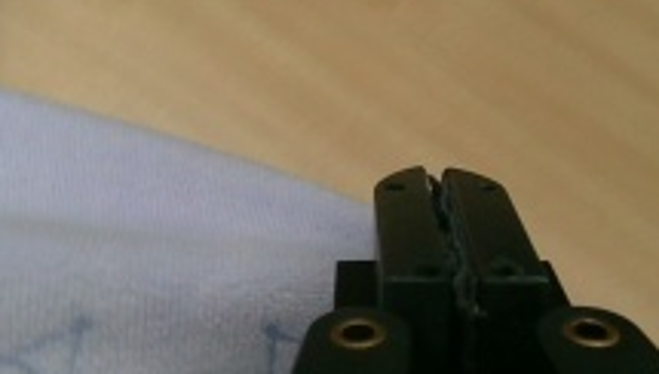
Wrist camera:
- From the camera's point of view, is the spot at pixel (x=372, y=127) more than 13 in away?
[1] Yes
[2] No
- 2
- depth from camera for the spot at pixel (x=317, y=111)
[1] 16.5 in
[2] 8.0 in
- 2
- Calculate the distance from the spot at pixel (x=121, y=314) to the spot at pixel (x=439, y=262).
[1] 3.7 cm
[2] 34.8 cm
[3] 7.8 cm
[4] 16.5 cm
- 3
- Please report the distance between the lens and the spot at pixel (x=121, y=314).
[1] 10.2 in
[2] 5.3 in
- 2
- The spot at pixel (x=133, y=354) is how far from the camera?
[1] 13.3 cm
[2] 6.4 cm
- 1
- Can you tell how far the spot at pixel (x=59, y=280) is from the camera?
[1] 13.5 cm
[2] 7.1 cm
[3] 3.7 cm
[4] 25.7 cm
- 1
